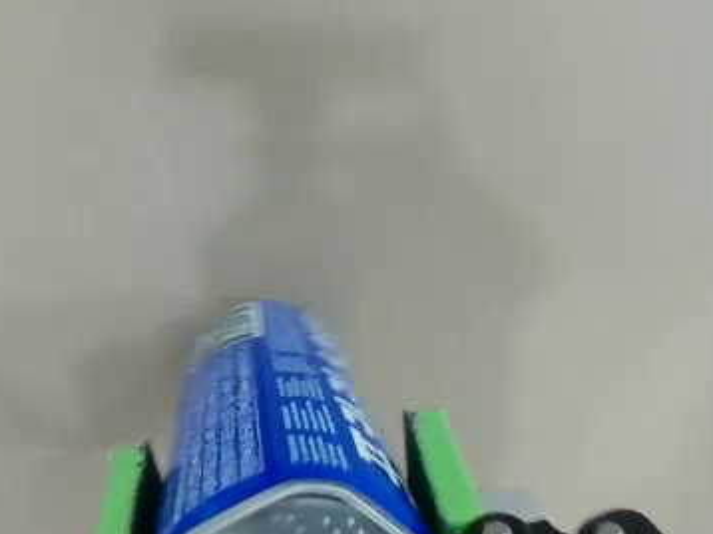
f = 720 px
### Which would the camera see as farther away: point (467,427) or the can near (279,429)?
point (467,427)

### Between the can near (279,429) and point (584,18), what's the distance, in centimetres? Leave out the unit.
19.8

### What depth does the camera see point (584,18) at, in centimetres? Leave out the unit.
25.0

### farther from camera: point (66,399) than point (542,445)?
Nope

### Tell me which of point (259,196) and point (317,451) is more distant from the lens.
point (259,196)

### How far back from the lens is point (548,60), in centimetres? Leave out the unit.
24.8

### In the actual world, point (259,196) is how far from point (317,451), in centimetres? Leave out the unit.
12.4

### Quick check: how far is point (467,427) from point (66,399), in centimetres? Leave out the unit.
14.2

